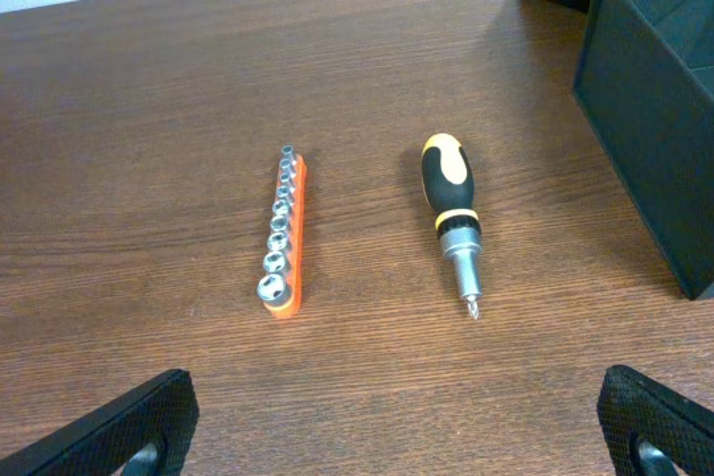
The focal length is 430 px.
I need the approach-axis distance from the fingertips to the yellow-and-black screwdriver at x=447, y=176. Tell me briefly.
168 millimeters more.
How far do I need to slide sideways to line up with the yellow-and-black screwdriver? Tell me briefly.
Estimate: 28 millimeters to the right.
